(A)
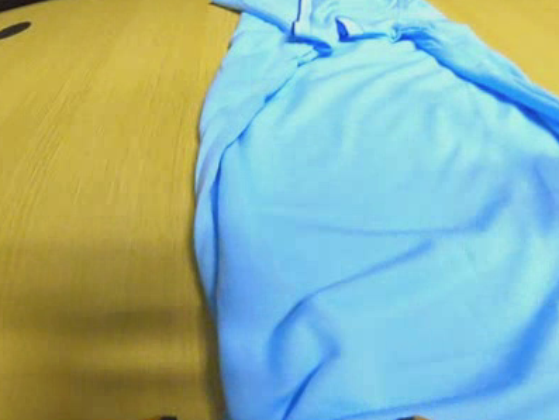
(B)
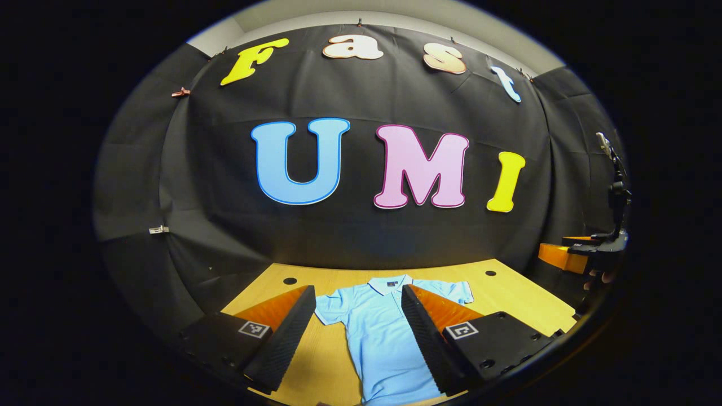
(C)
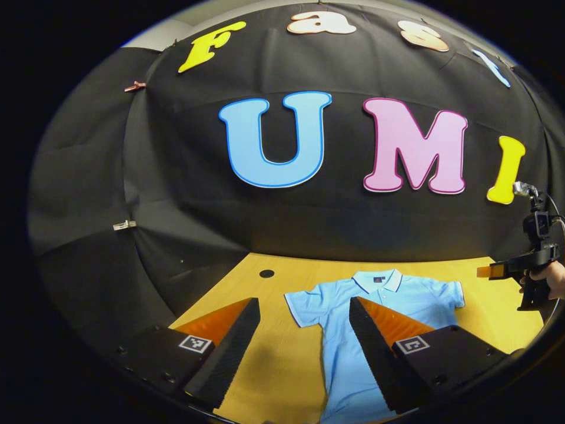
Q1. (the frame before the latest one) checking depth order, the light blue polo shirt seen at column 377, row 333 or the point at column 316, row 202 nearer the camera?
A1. the light blue polo shirt seen at column 377, row 333

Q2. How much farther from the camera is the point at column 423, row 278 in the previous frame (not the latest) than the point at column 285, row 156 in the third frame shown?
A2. 0.12 m

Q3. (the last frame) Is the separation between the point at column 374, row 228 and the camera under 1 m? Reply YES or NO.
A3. YES

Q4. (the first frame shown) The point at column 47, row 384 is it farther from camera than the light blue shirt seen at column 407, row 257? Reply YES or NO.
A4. NO

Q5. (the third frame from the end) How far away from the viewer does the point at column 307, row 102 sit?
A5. 0.28 m

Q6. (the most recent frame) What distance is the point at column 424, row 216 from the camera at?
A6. 0.47 m

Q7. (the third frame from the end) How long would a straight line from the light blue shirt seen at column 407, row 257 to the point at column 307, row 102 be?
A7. 0.14 m

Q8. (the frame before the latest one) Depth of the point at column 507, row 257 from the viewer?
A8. 0.69 m

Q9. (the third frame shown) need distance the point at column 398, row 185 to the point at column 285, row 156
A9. 0.33 m

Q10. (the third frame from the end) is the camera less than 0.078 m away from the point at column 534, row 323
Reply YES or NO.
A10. NO

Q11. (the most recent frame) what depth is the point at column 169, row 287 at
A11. 0.63 m

